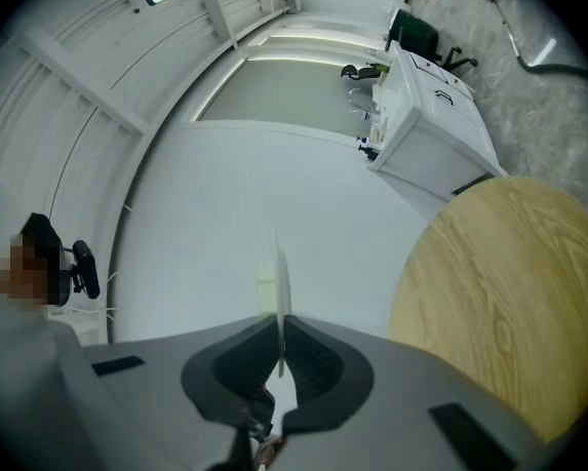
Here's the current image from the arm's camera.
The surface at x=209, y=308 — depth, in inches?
32.9 in.
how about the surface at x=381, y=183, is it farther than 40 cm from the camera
Yes.
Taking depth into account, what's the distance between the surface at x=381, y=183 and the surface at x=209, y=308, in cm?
132.6 cm.
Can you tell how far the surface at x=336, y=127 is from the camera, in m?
1.112 m.
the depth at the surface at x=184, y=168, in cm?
100.1 cm.
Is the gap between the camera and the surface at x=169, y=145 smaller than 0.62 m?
No.
